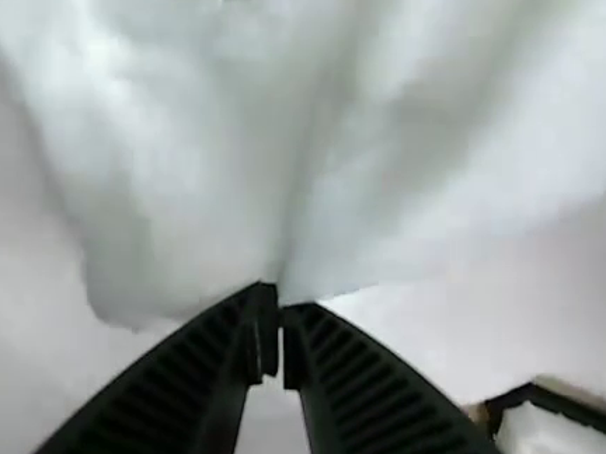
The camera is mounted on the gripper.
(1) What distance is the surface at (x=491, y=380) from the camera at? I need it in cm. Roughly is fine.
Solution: 22cm.
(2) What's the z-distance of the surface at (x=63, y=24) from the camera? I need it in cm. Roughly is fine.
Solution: 13cm.
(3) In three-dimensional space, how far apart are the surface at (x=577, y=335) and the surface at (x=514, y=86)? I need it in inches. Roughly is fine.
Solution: 4in.
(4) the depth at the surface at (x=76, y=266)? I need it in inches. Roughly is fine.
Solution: 7in.
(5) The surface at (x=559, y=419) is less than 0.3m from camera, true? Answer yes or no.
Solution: Yes.
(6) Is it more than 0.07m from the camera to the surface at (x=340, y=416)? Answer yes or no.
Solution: Yes.
